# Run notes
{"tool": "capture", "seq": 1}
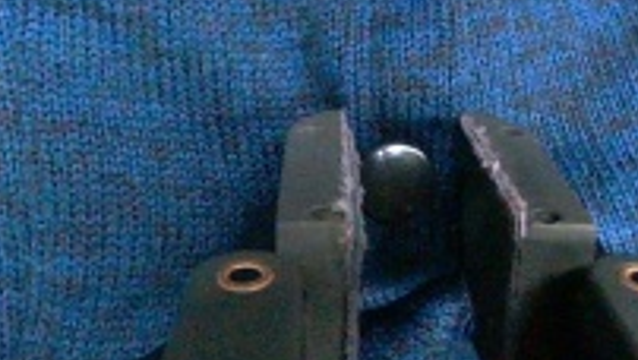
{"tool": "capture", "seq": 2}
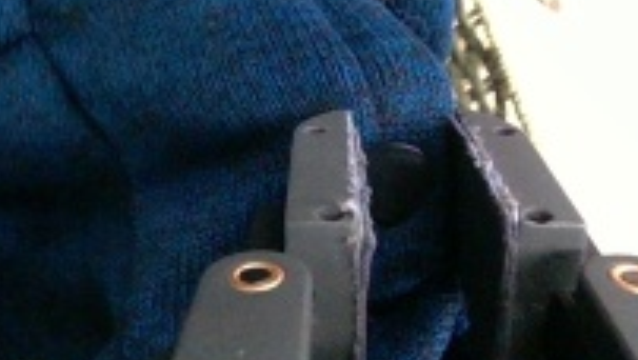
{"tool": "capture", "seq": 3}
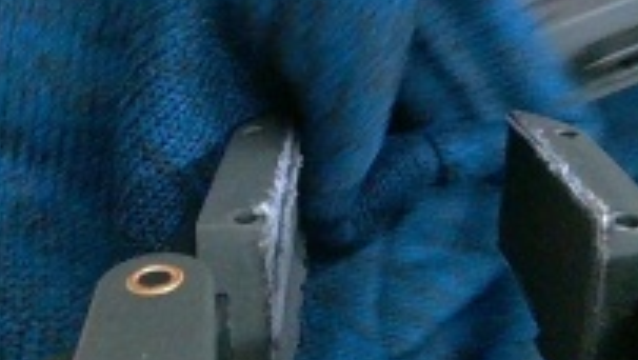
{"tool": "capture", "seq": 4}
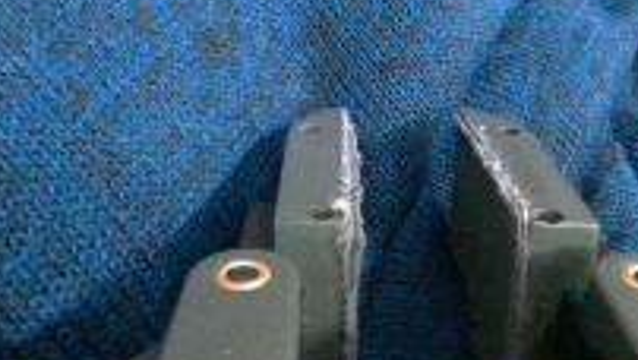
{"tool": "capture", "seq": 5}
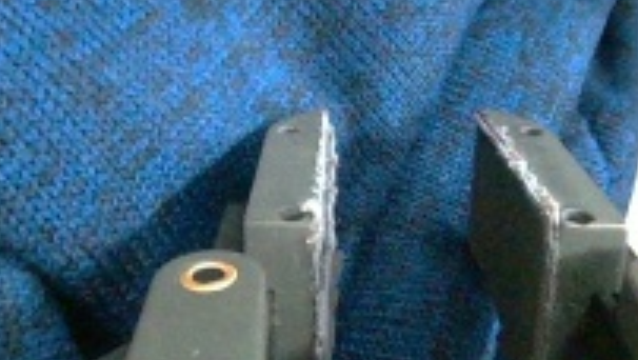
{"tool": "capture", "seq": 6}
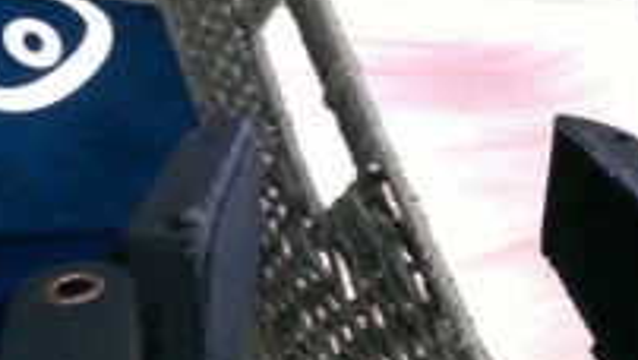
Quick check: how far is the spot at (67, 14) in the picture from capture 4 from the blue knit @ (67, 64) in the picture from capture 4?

0.007m

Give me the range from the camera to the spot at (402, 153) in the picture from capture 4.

0.129m

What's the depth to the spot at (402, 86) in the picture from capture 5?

0.121m

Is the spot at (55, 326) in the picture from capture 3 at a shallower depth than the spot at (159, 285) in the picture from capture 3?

No

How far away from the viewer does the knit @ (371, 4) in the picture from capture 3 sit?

0.088m

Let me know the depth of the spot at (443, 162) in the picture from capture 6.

0.399m

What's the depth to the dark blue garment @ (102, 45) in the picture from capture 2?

0.125m

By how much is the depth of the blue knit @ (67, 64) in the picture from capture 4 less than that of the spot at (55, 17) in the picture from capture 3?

0.023m

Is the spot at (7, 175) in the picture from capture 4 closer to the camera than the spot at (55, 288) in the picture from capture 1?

Yes

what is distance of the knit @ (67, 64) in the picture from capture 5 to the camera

0.084m

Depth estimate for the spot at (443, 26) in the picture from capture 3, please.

0.109m

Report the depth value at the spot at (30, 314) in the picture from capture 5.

0.079m

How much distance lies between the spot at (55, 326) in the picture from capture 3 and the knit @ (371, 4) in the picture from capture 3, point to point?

0.062m

